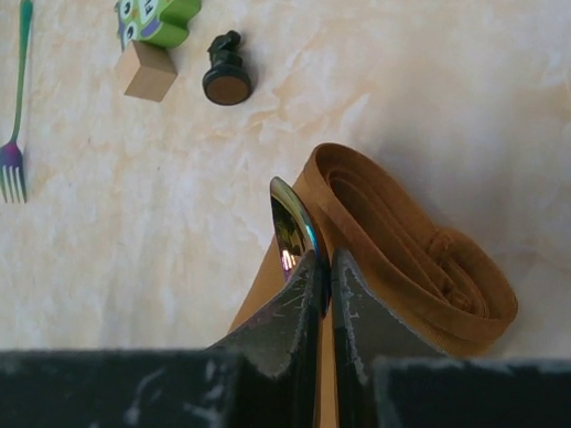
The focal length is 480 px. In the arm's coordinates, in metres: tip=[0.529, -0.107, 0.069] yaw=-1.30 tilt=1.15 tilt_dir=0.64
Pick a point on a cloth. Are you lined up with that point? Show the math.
Cloth: at (433, 277)
Going straight down, the gripper lands at: (408, 262)
Offset right in the picture ≈ 0.020 m
Offset up in the picture ≈ -0.004 m
Picture right, in the arm's axes = (cos(yaw), sin(yaw)) = (cos(-1.30), sin(-1.30)) = (0.267, -0.964)
Picture up, in the arm's axes = (-sin(yaw), cos(yaw)) = (0.964, 0.267)
Move = offset right × picture right + offset up × picture up = 0.020 × (0.267, -0.964) + (-0.004) × (0.964, 0.267) = (0.001, -0.020) m
New position = tip + move = (0.529, -0.107) + (0.001, -0.020) = (0.530, -0.127) m
Distance to move = √(0.001² + (-0.020)²) = 0.02002 m
Lined up (within 0.02 m)? 0.02002 ≥ 0.02, so no
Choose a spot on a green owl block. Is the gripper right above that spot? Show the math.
Green owl block: at (158, 7)
Going straight down, the gripper lands at: (408, 262)
Offset right in the picture ≈ -0.156 m
Offset up in the picture ≈ 0.153 m
Picture right, in the arm's axes = (cos(yaw), sin(yaw)) = (cos(-1.30), sin(-1.30)) = (0.267, -0.964)
Picture up, in the arm's axes = (-sin(yaw), cos(yaw)) = (0.964, 0.267)
Move = offset right × picture right + offset up × picture up = -0.156 × (0.267, -0.964) + 0.153 × (0.964, 0.267) = (0.106, 0.191) m
New position = tip + move = (0.529, -0.107) + (0.106, 0.191) = (0.635, 0.084) m
Distance to move = √(0.106² + 0.191²) = 0.218 m
Lined up (within 0.02 m)? 0.218 ≥ 0.02, so no
